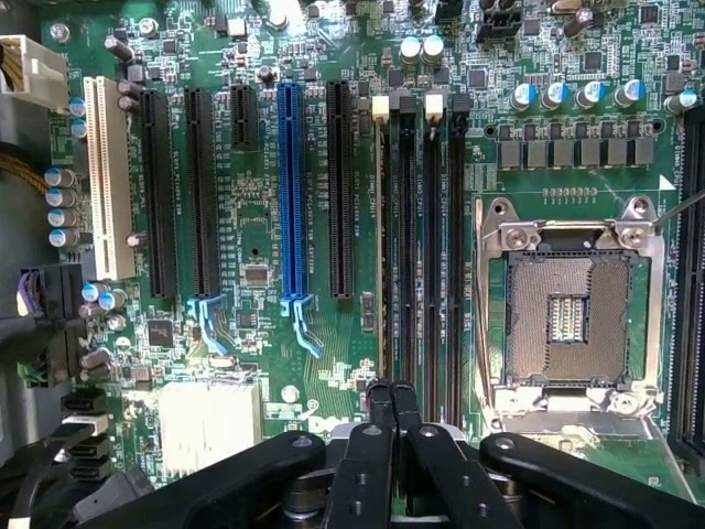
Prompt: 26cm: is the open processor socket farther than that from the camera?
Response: Nope

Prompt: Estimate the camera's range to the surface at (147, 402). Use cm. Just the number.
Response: 20.7

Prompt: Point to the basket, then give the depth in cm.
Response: Not in frame

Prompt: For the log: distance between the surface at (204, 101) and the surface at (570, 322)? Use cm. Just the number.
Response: 18.2

